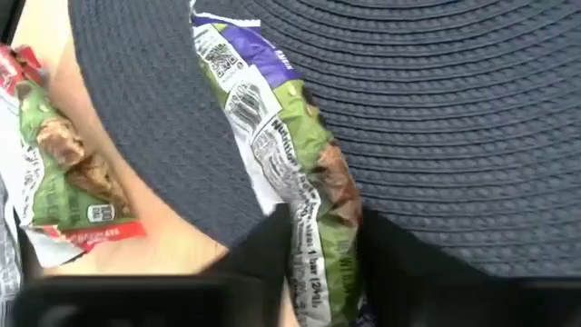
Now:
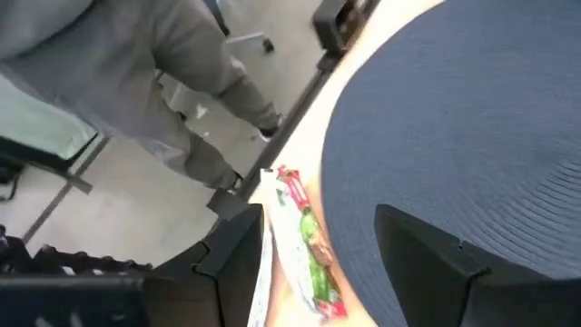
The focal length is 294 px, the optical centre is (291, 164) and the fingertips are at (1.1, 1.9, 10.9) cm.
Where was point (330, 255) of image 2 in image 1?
[88, 151]
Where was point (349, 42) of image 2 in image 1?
out of view
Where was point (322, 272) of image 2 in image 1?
[62, 178]
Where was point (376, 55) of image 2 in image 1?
out of view
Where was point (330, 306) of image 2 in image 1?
[101, 229]
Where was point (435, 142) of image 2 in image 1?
out of view
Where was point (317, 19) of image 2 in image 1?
out of view
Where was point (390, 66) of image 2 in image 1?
out of view
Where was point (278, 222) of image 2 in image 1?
out of view
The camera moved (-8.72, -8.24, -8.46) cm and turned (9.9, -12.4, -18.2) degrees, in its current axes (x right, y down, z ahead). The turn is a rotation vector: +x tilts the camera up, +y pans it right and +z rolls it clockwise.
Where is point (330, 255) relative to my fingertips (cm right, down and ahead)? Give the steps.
In image 1: (88, 151)
Lens distortion: small
Without the rotation = (88, 151) rotated by (-9.9, 12.4, 18.2) degrees = (176, 154)
Parallax in x = 176 - 330 = -154 px
Pixels from centre = 176 - 291 = -115 px
Depth = (focal length * move right - pixels from centre * move ahead) / parallax = (294 * (-8.72) - (-115) * (-8.46)) / (-154) = (-2563.68 - 972.9) / (-154) = -3536.58 / (-154) = 23.0 cm
Right of the camera = (x - centre x) * depth / focal length = (330 - 291) * 23.0 / 294 = 3.1 cm
Down from the camera = (y - centre y) * depth / focal length = (255 - 164) * 23.0 / 294 = 7.1 cm
Offset = (right, down, depth) - fingertips = (3.1, 7.1, 23.0) - (1.1, 1.9, 10.9) = (2.0, 5.2, 12.1) cm
Between the fingers? no
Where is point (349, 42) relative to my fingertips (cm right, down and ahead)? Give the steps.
In image 1: out of view, so can't triangulate
Depth by eye ~ 31.4 cm
Right of the camera ~ 6.2 cm
Down from the camera ~ -13.2 cm
Offset = (right, down, depth) - fingertips = (6.2, -13.2, 31.4) - (1.1, 1.9, 10.9) = (5.1, -15.1, 20.5) cm
Between the fingers? no
